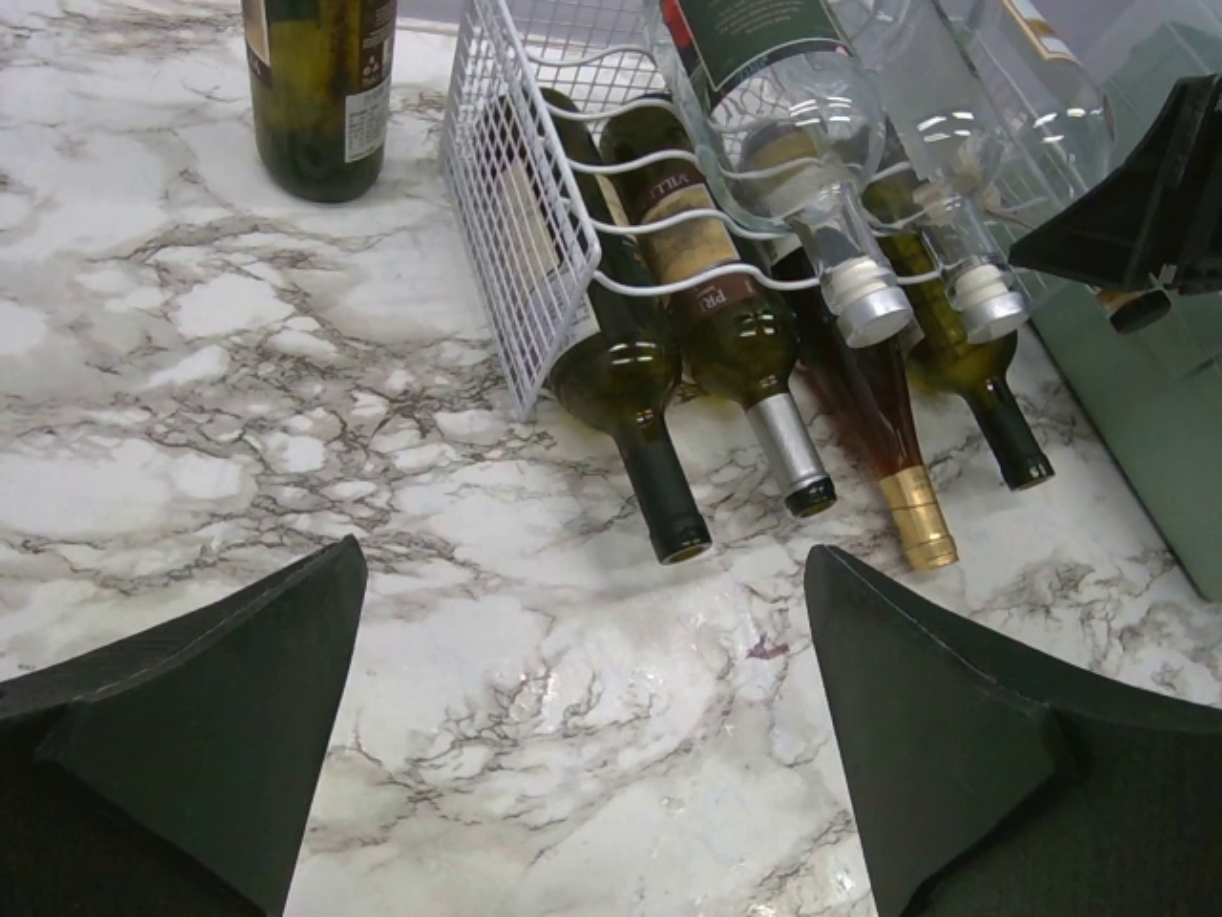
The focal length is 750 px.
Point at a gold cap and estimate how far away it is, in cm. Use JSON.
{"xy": [927, 539], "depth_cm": 45.6}
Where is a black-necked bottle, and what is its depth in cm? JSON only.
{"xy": [316, 52], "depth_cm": 37.0}
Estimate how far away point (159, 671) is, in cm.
8.4
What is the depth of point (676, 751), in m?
0.380
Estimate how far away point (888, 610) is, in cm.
10.6
